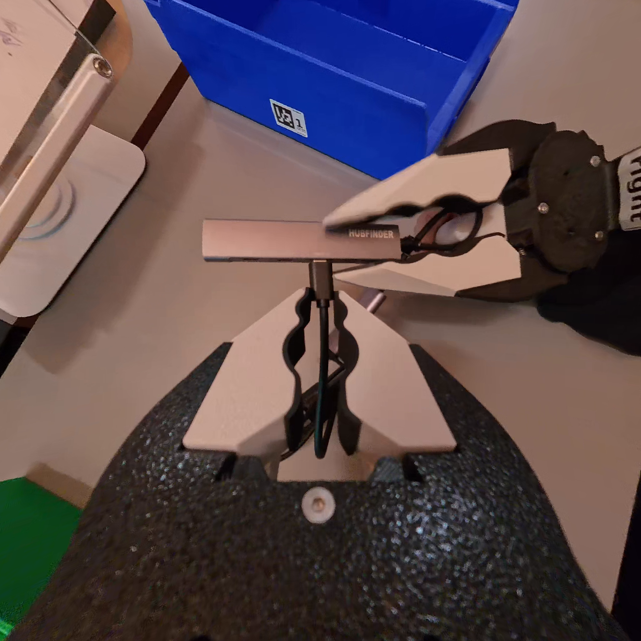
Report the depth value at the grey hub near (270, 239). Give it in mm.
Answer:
138
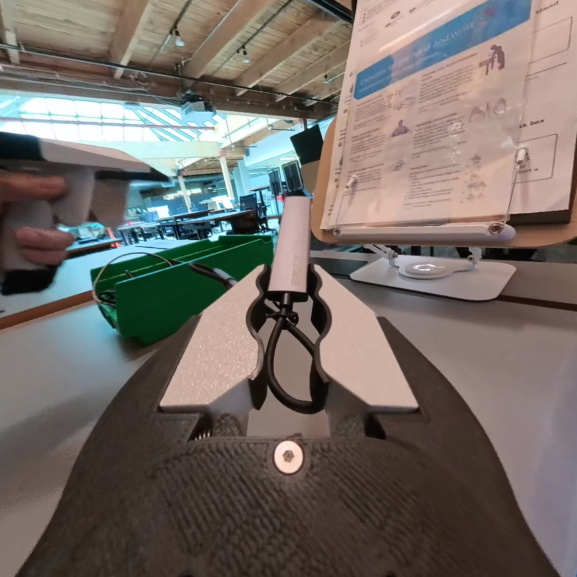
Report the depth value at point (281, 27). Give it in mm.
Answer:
4032
